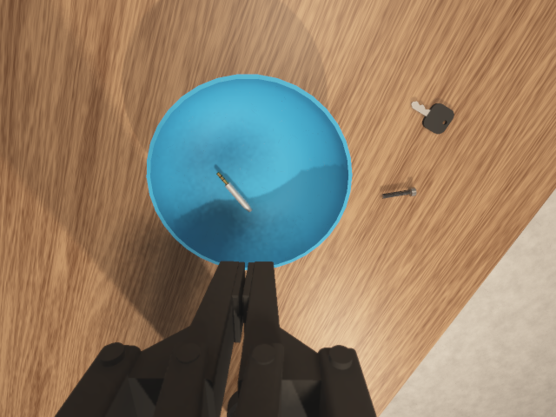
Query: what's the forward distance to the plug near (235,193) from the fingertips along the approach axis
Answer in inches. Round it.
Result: 8 in more.
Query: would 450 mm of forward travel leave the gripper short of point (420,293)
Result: No
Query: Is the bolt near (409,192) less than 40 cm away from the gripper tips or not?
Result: Yes
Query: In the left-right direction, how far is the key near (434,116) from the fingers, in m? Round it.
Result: That's 0.15 m to the right.
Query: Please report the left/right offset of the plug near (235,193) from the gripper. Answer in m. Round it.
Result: About 0.03 m to the left.
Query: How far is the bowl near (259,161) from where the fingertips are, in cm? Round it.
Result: approx 20 cm
